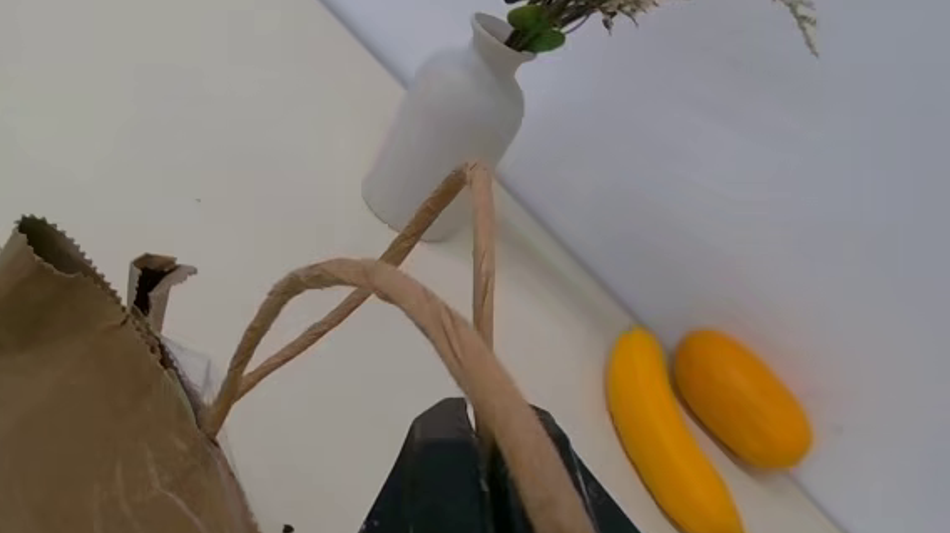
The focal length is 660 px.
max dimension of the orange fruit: 117 mm.
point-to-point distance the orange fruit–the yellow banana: 94 mm.
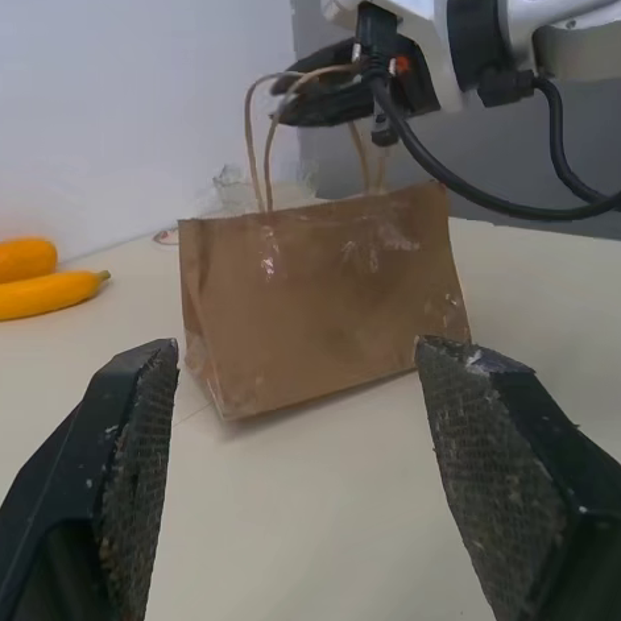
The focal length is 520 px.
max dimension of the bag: 199 mm.
